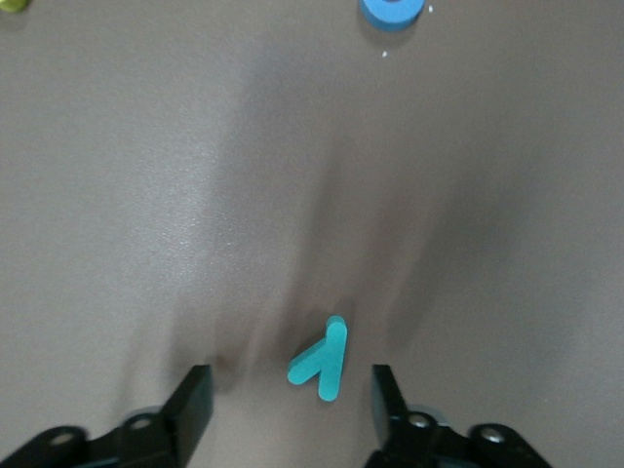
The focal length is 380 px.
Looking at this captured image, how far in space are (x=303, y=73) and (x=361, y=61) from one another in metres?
0.02

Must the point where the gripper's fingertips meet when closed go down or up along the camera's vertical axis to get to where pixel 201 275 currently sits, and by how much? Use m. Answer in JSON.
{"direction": "up", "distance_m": 0.047}

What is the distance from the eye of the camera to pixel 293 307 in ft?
0.52

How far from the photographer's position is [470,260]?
16.0cm

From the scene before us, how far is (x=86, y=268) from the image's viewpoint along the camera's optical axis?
0.15m

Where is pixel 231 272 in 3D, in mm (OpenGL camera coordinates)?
(-34, -14, -155)

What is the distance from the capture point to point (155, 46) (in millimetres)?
143

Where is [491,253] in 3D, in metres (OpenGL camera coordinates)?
(0.075, -0.006, -0.160)

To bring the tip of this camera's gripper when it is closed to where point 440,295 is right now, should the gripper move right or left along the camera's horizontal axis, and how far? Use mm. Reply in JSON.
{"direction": "right", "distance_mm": 64}

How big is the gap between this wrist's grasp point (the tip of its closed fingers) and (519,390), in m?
0.10

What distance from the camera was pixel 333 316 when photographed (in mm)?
160

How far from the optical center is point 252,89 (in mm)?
147

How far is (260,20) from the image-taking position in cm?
14.4

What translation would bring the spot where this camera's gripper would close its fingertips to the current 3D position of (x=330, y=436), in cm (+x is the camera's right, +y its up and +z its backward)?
(1.7, -2.5, -0.2)

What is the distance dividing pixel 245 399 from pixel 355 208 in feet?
0.31

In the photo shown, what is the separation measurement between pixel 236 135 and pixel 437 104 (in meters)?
0.08

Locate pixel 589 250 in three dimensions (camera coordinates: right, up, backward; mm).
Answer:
(119, -5, -162)

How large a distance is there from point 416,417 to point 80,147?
15.4 cm

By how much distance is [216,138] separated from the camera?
148mm

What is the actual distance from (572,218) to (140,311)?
18.6 cm

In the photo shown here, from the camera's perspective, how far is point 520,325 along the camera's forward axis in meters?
0.17

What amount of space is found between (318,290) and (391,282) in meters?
0.03
